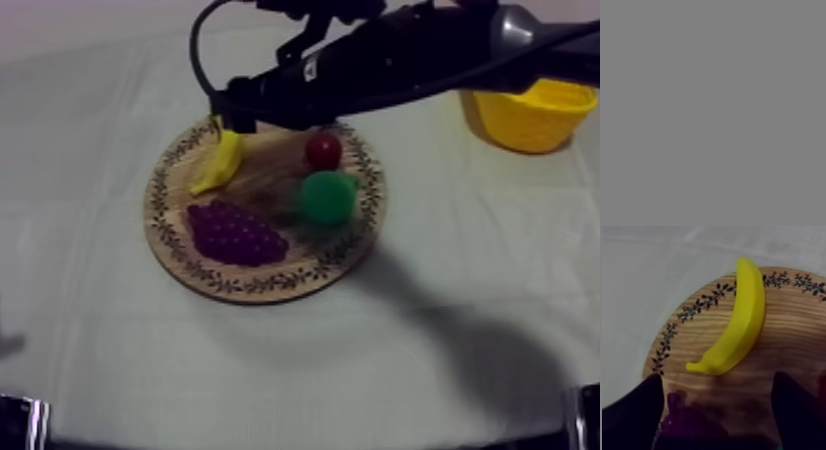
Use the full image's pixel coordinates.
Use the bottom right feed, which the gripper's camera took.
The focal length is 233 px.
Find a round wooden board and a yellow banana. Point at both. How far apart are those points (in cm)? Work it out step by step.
Round wooden board: at (800, 327), depth ≈ 23.7 cm
Yellow banana: at (737, 327), depth ≈ 23.4 cm
Gap in the image plane ≈ 6.7 cm
Depth gap = 23.7 - 23.4 = 0.3 cm
Straight-line distance = sqrt(gap in the image plane^2 + depth gap^2) = sqrt(6.7^2 + 0.3^2) = 6.7 cm
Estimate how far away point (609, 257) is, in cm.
42.8
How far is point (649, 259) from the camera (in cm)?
37.3
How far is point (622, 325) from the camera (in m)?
0.35
